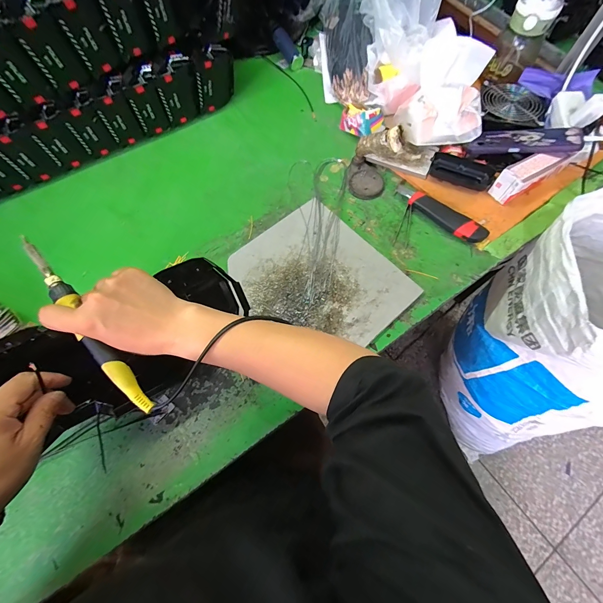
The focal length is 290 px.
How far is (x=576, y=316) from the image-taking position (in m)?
0.396

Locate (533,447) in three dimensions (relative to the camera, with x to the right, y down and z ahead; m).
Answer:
(0.777, 0.489, 0.989)

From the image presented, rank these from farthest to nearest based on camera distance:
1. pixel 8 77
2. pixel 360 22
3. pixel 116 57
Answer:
1. pixel 360 22
2. pixel 116 57
3. pixel 8 77

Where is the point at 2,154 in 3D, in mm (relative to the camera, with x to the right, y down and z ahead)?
(-503, -248, 496)

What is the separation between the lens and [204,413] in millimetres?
399

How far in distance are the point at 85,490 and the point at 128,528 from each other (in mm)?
74

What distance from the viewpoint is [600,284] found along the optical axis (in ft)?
2.179

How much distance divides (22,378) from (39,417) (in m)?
0.039

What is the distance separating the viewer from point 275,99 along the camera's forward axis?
2.209ft

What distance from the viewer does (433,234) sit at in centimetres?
50.8

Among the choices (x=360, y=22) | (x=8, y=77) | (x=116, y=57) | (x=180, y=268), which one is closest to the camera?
(x=180, y=268)

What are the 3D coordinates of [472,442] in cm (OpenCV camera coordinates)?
(54.7, 45.2, 94.3)

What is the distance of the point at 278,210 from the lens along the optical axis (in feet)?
1.764

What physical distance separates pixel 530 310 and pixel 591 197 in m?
0.190

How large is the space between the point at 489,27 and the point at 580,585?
1590 mm

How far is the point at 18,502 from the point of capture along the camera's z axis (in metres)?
0.361

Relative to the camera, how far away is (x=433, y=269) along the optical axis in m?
0.482

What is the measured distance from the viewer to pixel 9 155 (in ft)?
1.636

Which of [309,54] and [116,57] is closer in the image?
[116,57]

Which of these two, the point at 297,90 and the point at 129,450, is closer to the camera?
the point at 129,450

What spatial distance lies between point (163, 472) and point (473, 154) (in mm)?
727

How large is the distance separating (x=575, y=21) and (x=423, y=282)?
0.802m

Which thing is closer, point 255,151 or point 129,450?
point 129,450
